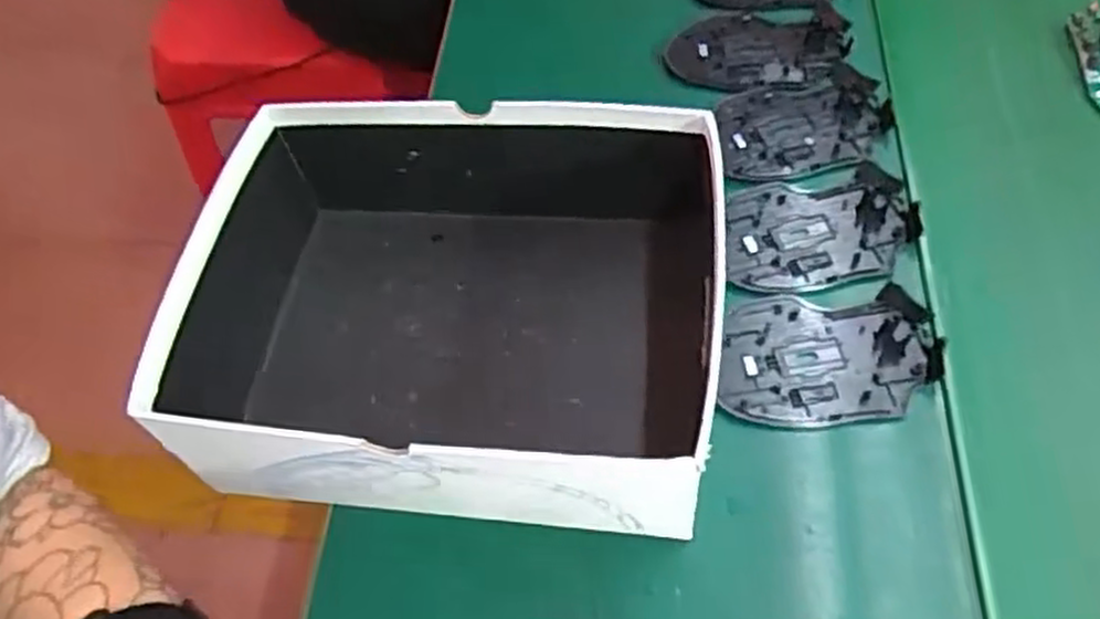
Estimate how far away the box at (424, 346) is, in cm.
41.5
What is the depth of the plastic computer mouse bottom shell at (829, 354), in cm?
42.7
